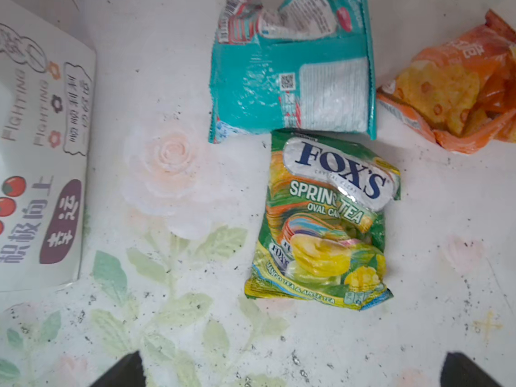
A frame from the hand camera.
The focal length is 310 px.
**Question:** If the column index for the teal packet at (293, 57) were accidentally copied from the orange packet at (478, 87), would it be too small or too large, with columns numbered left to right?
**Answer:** Too large.

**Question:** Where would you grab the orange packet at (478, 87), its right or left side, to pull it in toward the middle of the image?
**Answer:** Left.

